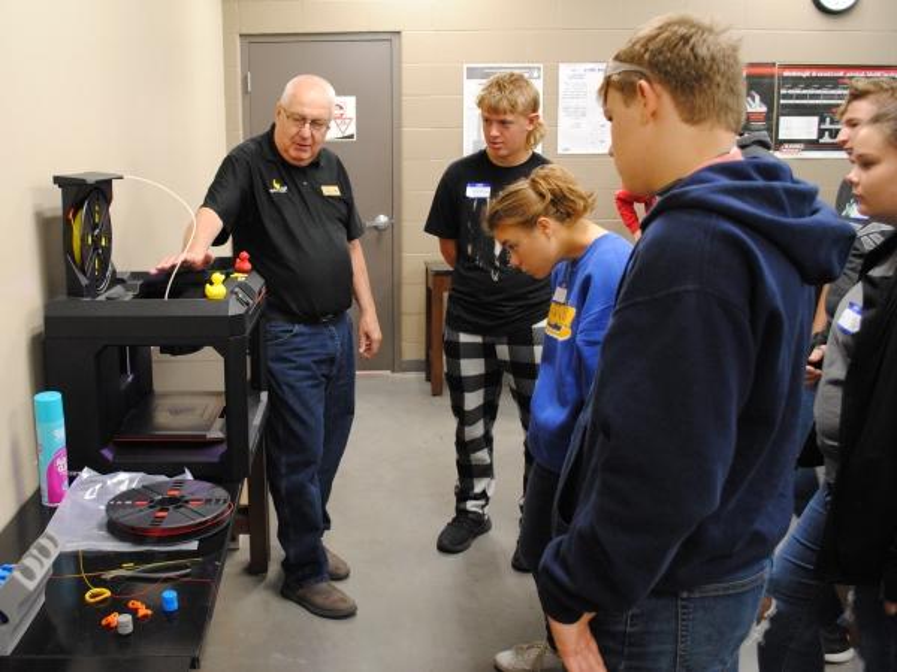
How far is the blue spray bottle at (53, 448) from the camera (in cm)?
158.0
